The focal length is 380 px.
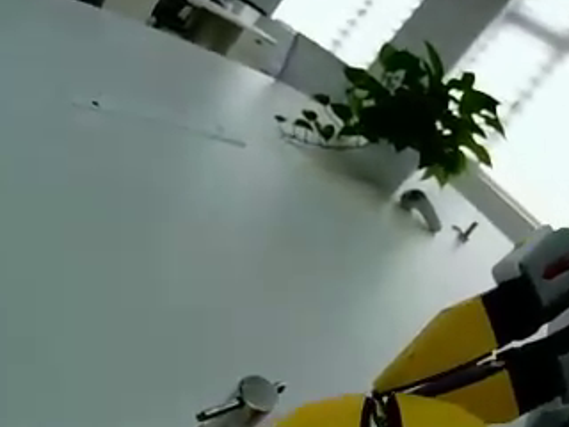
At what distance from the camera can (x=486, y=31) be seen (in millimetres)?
2237

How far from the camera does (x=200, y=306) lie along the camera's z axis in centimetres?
27.2

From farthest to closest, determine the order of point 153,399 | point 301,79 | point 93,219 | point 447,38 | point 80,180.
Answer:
1. point 447,38
2. point 301,79
3. point 80,180
4. point 93,219
5. point 153,399

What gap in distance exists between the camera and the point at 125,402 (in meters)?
0.18

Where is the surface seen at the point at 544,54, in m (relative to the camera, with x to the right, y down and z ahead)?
(1.727, -1.160, 1.976)

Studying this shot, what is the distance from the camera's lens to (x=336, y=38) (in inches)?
131.05

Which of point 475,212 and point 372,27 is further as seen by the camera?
point 372,27

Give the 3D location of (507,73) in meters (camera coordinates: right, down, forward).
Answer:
(1.504, -1.018, 2.165)

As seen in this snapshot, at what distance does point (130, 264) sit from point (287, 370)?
0.14 metres

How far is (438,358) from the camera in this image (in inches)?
4.44

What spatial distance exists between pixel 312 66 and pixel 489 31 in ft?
5.76

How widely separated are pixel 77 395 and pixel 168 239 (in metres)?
0.17

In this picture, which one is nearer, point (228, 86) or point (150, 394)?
point (150, 394)

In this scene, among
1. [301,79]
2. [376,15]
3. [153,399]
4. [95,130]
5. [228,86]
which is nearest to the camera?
[153,399]

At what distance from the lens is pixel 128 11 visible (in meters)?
2.30

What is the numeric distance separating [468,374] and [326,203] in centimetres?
48.7

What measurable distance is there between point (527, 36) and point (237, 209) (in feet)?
8.88

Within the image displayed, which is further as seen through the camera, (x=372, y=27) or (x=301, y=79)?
(x=372, y=27)

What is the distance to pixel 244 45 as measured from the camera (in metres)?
3.06

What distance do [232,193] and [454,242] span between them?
67.0 cm

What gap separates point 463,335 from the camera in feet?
0.37

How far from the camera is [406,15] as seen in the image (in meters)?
2.84

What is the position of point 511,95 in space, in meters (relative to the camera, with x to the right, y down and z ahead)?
(1.506, -0.847, 2.144)
